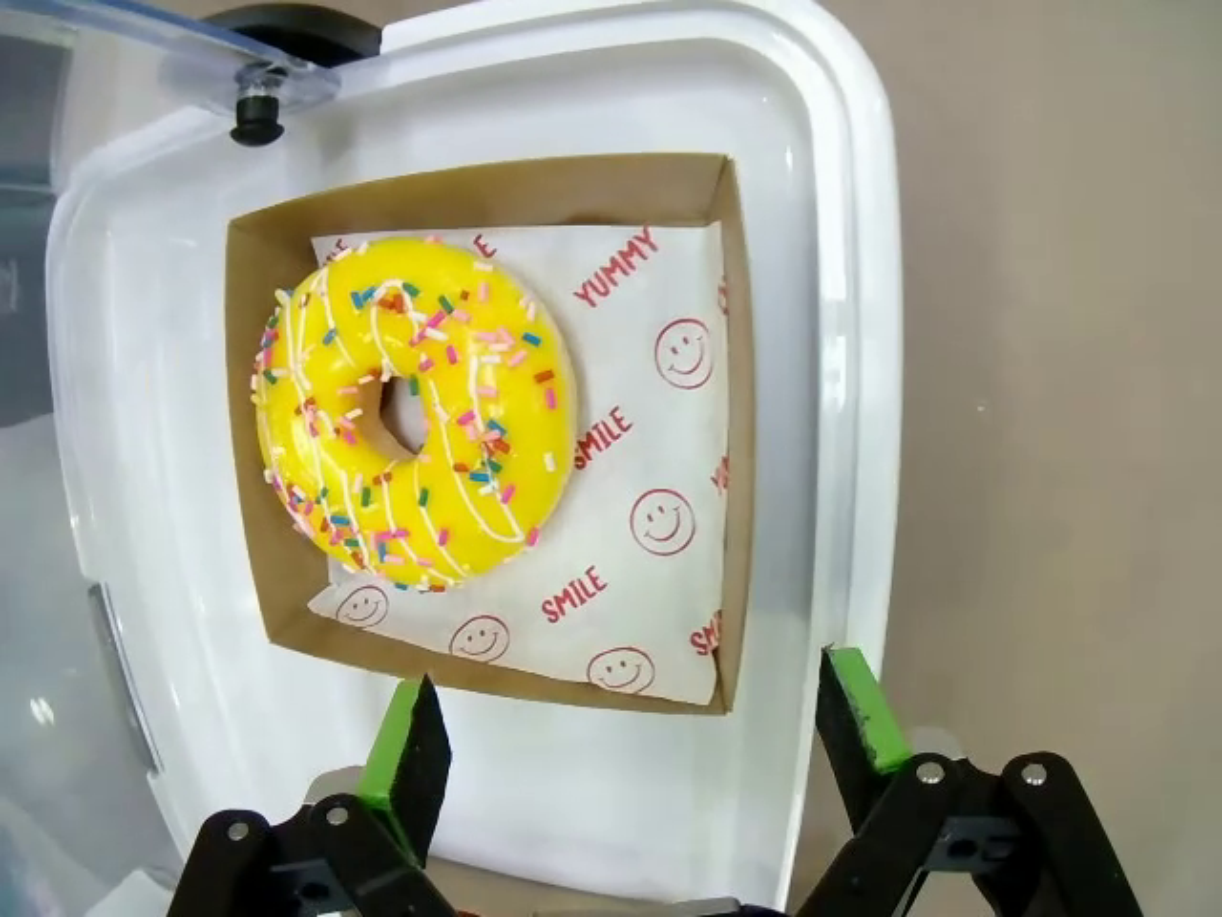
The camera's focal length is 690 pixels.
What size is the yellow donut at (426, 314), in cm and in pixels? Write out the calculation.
Real size ≈ 8.7 cm
Edge pixels: (413, 241), (413, 585)
Apparent size = 585 − 241 = 344 px
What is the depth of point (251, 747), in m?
0.26
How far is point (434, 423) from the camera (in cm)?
16.0
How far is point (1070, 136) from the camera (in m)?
0.14
